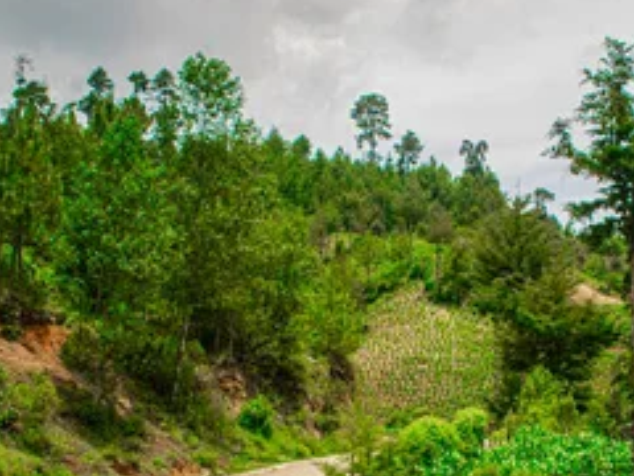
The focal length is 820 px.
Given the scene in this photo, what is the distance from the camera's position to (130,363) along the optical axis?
98.3 ft

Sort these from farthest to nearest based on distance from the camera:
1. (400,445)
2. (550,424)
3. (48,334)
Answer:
(48,334) → (550,424) → (400,445)

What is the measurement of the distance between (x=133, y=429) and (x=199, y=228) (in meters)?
8.29

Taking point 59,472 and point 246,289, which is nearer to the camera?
point 59,472

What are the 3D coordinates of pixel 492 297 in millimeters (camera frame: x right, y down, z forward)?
(8168, 2741, 37344)

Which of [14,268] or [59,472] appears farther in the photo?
[14,268]

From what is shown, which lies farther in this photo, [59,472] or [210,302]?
[210,302]

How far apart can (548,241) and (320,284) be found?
12.8 m

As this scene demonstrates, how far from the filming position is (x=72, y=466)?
72.8 ft

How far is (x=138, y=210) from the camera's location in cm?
2756

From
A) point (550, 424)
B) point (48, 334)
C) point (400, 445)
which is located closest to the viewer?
point (400, 445)

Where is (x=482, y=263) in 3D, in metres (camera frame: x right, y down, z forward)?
(8.84, 1.34, 43.24)

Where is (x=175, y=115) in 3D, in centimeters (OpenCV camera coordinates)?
(-517, -448, 3282)

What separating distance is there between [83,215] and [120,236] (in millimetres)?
1288

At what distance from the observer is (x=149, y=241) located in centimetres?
2744

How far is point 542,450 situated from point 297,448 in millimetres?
16022

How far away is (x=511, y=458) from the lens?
61.4 feet

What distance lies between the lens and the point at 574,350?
102ft

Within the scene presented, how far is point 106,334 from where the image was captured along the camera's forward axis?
26.7 meters

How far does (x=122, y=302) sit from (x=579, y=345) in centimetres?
1702

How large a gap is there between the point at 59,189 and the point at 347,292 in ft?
67.9

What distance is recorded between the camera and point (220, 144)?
3280cm

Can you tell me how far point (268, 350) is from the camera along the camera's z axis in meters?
38.1
